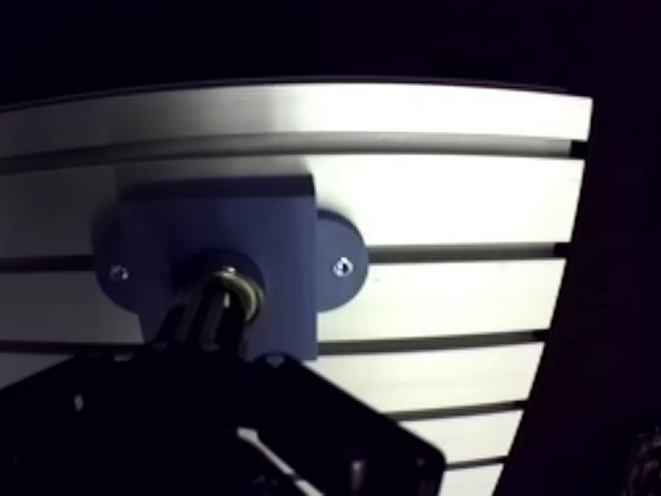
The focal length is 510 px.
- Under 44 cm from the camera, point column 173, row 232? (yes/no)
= yes
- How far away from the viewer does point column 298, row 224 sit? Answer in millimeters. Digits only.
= 186
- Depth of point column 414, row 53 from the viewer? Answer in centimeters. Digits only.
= 19.1
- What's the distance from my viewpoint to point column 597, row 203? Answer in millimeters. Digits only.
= 1184
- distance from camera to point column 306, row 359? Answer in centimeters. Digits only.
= 21.1
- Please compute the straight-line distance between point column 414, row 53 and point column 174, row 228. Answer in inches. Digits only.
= 4.6
